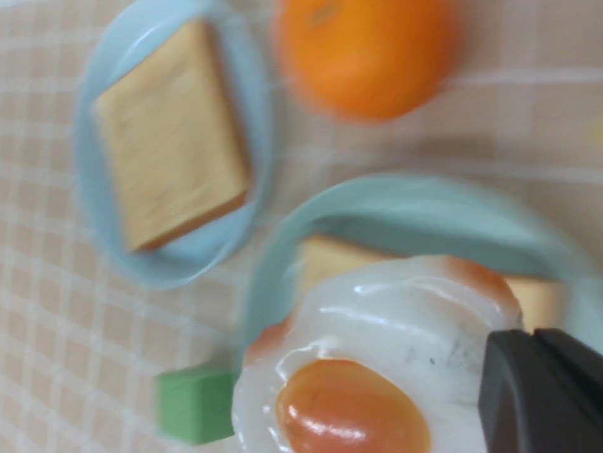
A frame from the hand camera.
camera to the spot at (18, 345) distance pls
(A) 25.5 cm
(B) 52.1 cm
B
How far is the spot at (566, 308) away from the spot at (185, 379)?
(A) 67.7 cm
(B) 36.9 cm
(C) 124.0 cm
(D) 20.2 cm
D
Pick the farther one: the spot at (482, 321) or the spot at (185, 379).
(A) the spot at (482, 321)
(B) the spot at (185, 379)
B
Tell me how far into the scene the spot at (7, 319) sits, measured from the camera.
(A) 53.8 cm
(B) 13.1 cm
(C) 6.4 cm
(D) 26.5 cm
A
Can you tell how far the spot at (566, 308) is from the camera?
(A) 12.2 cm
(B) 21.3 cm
B
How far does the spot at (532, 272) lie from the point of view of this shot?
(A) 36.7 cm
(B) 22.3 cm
B
